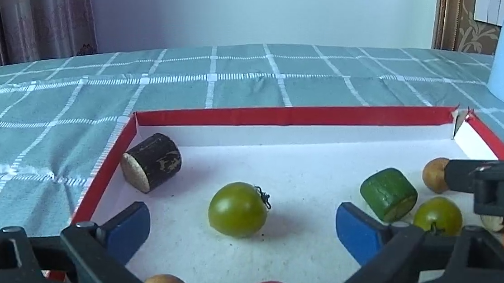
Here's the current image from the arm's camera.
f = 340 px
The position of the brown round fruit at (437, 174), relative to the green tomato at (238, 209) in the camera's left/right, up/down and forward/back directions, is 15.0 centimeters right, 1.2 centimeters up and 3.3 centimeters forward.
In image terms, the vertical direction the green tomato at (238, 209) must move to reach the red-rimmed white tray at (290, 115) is up.
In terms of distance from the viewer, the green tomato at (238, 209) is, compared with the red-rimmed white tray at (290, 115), closer.
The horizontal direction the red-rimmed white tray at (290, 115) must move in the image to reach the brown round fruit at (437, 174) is right.
